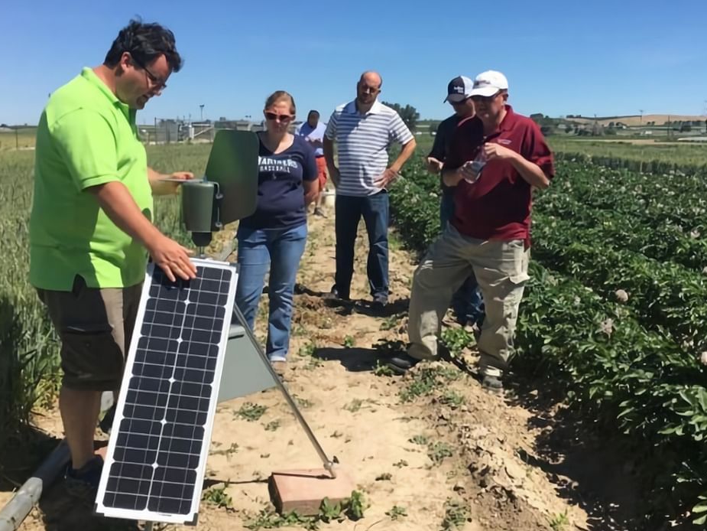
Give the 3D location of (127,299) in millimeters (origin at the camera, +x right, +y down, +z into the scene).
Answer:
(-954, 143, 2998)

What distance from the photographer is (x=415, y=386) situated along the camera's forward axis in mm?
4700

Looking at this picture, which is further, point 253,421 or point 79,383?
point 253,421

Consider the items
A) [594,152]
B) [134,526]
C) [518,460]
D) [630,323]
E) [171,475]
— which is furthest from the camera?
[594,152]

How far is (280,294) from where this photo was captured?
4.75m

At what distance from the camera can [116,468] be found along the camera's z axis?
241 cm

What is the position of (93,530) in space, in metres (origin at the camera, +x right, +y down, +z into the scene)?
(-1.06, 1.08, 2.88)

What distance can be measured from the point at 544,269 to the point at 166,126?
3886cm

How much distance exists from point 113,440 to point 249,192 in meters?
1.06

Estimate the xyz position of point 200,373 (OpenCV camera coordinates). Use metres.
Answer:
(-0.55, 0.39, 2.57)

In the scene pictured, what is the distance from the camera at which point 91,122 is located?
247cm

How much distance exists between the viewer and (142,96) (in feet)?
8.99

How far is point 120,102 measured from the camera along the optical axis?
8.84 feet

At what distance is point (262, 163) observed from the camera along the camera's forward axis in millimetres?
4684

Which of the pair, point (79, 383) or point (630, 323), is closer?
point (79, 383)

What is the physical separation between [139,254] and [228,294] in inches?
21.5

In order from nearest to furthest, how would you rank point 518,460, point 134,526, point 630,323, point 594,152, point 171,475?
point 171,475 < point 134,526 < point 518,460 < point 630,323 < point 594,152

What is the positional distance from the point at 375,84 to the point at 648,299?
293 cm

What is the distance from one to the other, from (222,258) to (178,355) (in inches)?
153

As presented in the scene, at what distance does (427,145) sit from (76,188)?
5354cm

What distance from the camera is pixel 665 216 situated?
11.6m

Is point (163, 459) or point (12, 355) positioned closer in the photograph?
point (163, 459)

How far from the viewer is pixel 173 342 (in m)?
2.57
